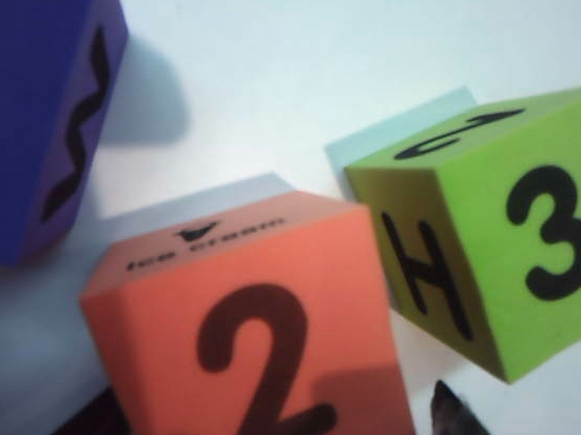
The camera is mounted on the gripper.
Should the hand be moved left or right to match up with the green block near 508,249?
right
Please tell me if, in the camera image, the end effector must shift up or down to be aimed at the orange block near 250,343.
up
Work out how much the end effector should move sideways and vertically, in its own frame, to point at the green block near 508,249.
46 mm right, then 25 mm up
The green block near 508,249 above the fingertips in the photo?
yes
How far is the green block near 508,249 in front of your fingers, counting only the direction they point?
16 mm
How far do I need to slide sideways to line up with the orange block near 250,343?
4 mm left
